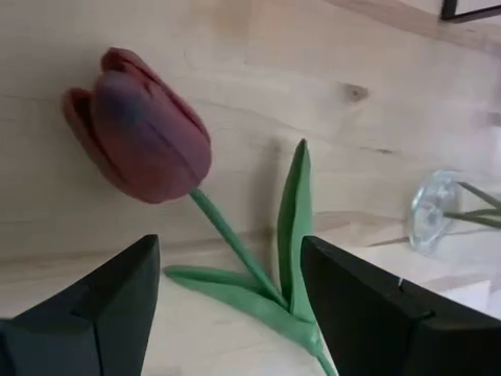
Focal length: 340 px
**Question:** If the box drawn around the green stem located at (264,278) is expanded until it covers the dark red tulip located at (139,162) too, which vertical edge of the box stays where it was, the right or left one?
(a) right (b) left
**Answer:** (a) right

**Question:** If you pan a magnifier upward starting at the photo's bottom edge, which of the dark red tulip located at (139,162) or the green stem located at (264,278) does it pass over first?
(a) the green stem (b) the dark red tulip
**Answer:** (a) the green stem

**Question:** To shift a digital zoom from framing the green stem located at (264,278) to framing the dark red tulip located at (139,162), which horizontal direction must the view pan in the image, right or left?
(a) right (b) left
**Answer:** (b) left

